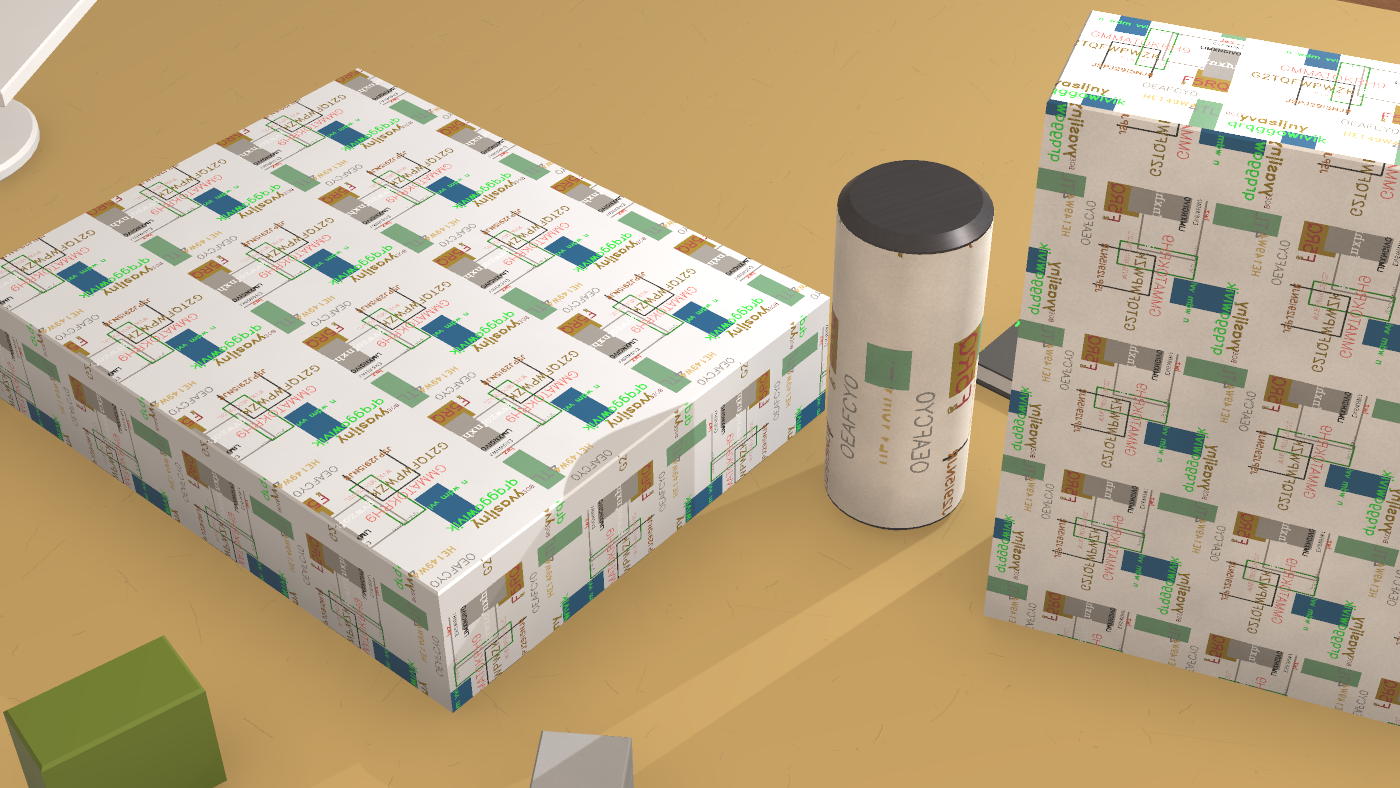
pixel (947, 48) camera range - 101.6 cm.
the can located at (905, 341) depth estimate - 68.3 cm.
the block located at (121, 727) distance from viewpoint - 61.5 cm.
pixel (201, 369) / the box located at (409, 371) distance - 7.6 cm.
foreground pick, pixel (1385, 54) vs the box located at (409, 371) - The box located at (409, 371).
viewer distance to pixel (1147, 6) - 104.8 cm.
